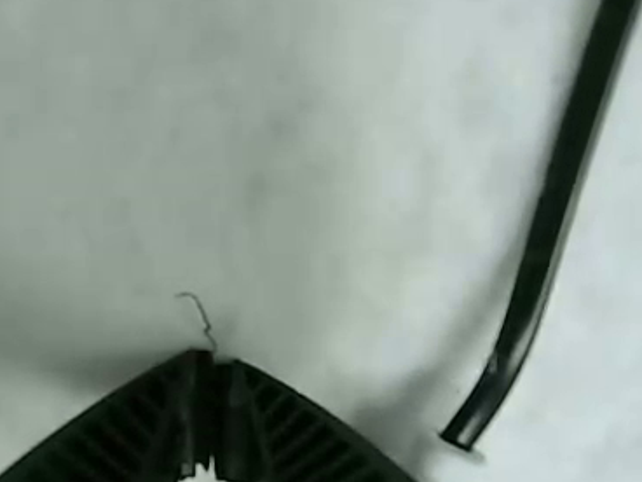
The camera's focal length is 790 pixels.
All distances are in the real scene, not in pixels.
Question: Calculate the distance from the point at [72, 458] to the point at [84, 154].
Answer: approx. 0.052 m

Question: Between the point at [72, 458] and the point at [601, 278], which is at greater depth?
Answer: the point at [601, 278]

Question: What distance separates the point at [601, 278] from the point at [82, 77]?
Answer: approx. 0.098 m

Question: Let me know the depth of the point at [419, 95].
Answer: approx. 0.137 m

